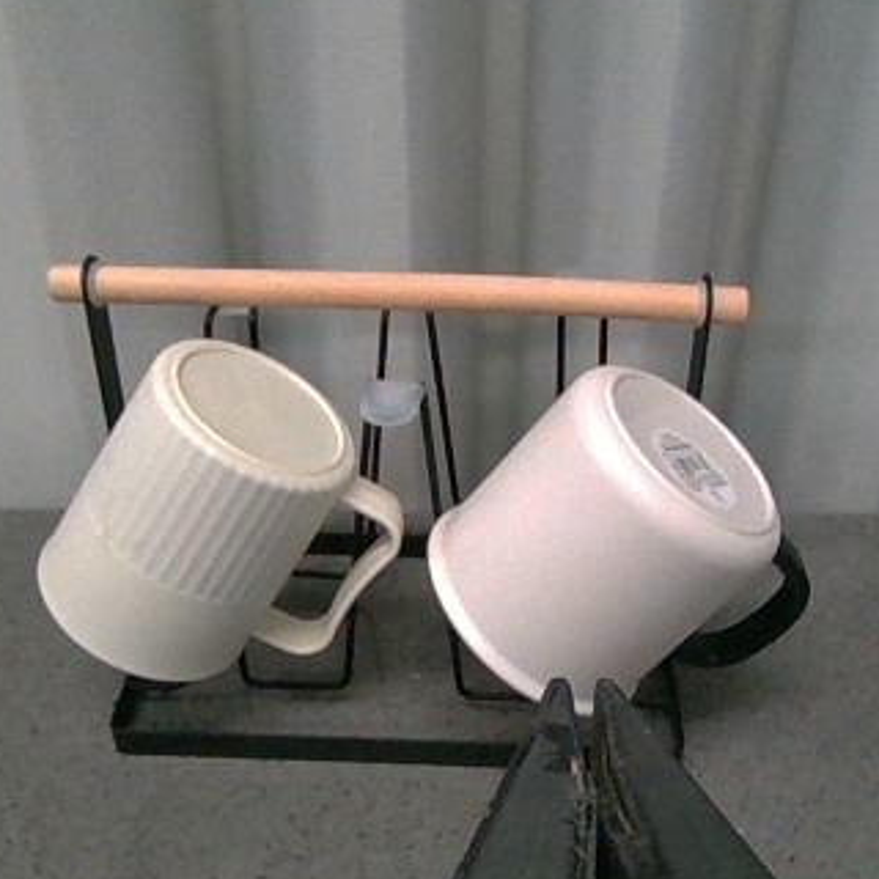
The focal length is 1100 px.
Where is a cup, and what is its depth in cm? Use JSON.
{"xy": [223, 468], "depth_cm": 33.7}
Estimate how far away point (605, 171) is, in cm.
50.2
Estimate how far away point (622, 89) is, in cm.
47.7
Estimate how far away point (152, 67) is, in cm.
46.2
